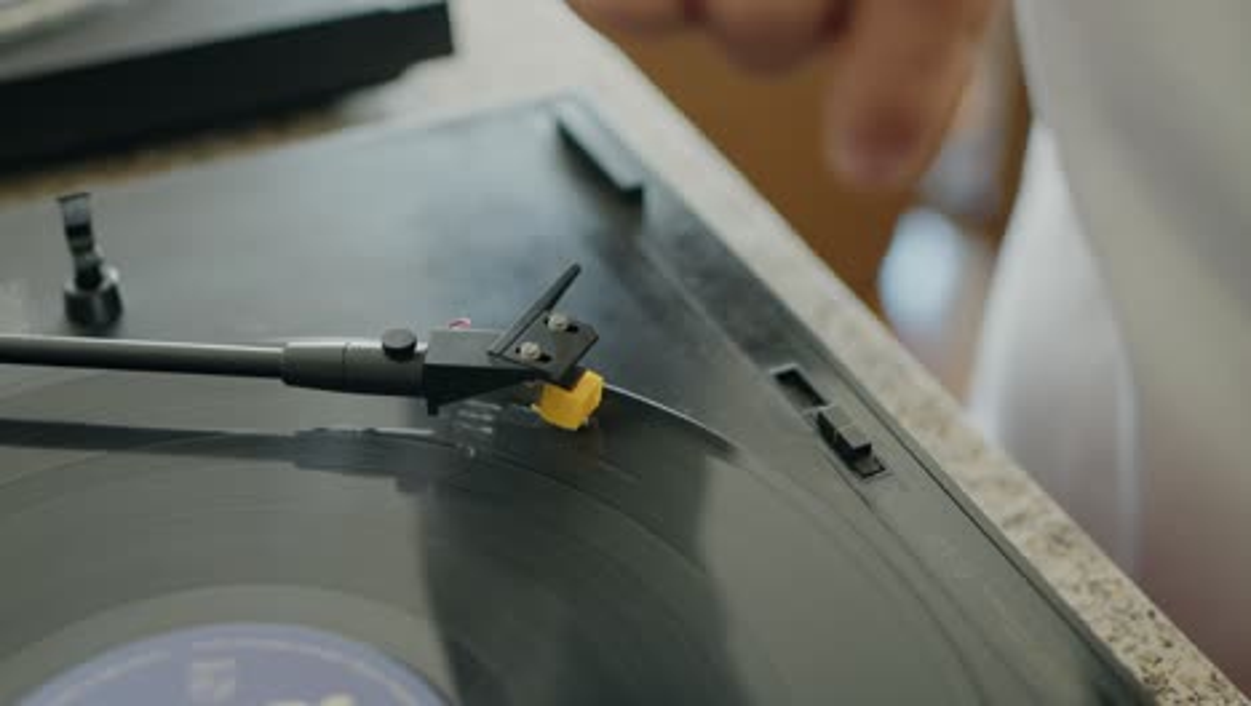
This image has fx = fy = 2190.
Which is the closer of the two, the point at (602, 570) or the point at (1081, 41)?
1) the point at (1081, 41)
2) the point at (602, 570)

2) the point at (602, 570)

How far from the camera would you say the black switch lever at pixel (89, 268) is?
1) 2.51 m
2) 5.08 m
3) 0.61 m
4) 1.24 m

3) 0.61 m

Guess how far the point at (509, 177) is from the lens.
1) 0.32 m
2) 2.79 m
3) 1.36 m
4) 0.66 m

4) 0.66 m

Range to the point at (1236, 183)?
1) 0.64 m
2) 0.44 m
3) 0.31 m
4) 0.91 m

1) 0.64 m

